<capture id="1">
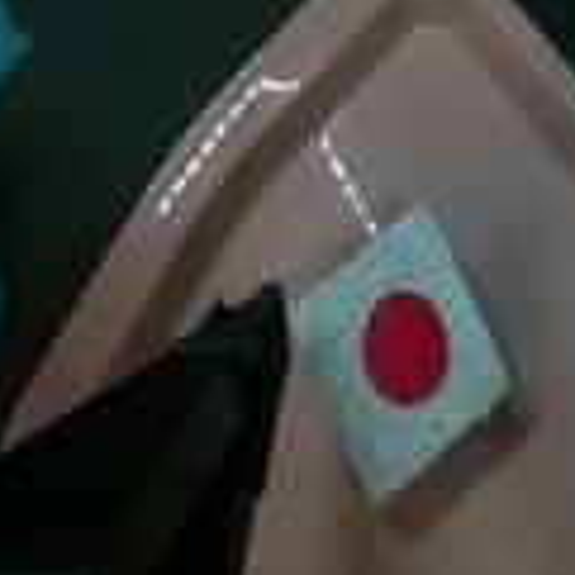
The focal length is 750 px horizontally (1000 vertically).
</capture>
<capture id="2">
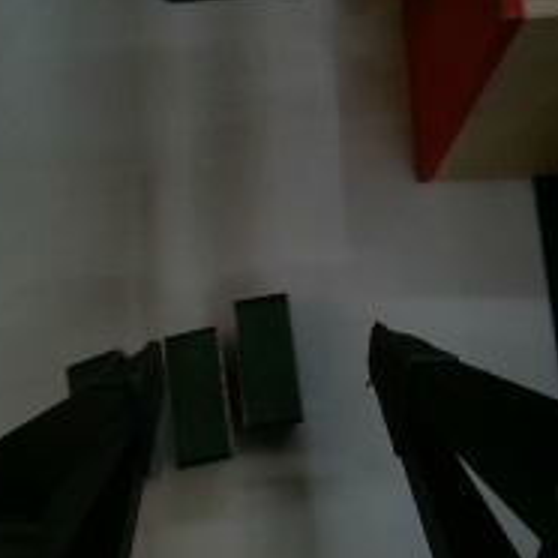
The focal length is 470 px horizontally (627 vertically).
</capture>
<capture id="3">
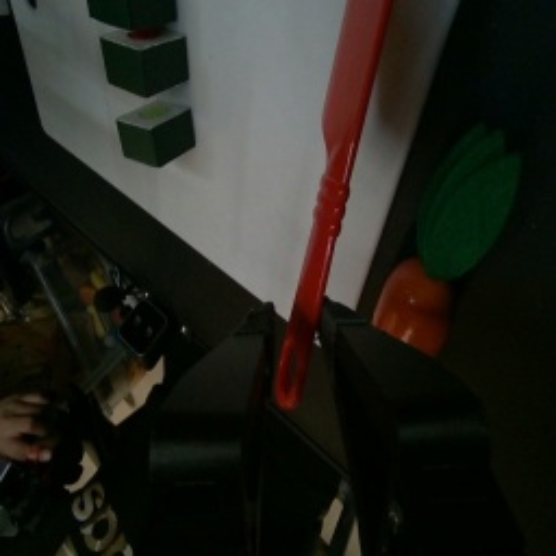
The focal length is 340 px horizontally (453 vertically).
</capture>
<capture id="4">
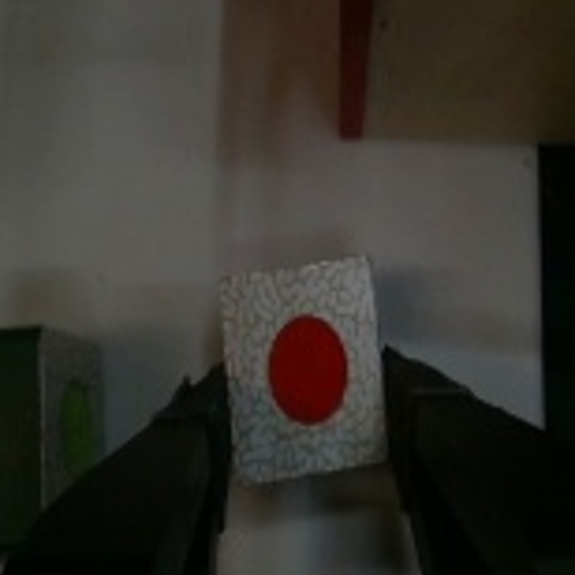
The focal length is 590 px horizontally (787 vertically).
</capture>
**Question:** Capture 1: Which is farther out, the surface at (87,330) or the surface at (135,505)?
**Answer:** surface at (87,330)

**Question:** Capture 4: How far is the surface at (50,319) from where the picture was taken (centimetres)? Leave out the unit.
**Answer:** 16.2

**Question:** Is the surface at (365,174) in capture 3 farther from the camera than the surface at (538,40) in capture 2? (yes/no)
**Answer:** Yes

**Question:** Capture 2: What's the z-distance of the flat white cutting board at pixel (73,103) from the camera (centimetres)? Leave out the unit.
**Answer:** 22.7

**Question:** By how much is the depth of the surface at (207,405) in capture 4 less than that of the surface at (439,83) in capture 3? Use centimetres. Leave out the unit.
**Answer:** 3.2

